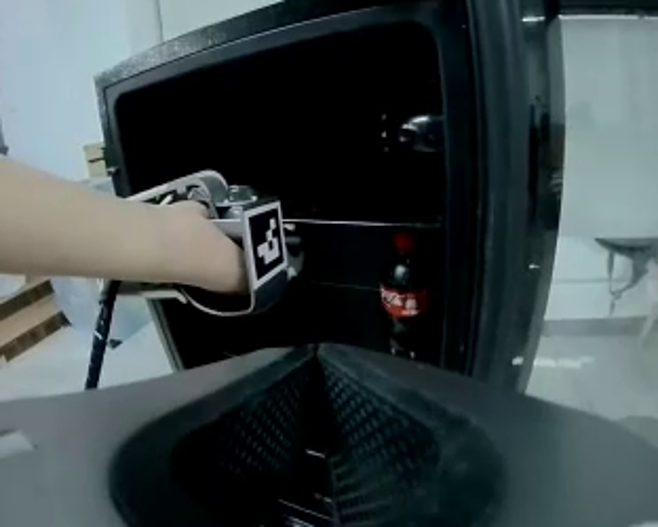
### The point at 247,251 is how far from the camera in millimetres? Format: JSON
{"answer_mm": 186}

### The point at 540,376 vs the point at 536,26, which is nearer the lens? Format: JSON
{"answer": "point at 536,26"}

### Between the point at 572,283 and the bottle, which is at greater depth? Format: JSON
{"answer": "point at 572,283"}

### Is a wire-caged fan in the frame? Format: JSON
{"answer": false}

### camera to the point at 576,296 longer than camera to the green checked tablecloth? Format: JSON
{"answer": null}

